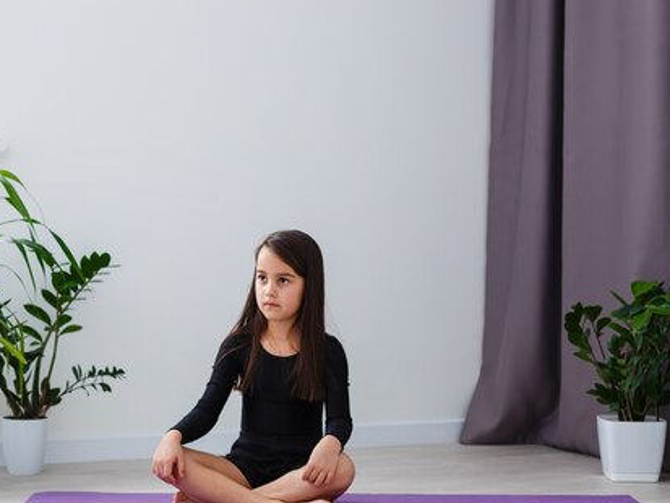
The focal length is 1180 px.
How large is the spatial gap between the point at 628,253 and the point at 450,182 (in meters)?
0.71

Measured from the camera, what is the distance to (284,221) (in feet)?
11.6

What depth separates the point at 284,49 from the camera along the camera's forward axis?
11.7 feet

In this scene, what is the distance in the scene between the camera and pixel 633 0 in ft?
10.9

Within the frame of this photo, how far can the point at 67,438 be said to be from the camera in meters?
3.22

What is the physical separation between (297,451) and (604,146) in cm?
144

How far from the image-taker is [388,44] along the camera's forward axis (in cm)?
371

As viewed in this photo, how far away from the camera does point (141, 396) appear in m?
3.33

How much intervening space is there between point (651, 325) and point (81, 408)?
1.53m

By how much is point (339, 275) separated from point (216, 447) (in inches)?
25.3

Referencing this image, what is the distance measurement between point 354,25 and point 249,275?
85 centimetres

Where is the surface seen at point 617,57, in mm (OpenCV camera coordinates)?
(801, -550, 3370)

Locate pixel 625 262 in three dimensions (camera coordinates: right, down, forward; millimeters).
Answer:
(811, 29, 3327)

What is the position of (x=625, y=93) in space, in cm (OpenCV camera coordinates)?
(82, -45, 334)

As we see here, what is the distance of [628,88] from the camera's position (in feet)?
10.9

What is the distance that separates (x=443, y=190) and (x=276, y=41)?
2.39 feet

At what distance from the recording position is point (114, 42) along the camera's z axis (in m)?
3.32

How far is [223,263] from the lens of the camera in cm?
345
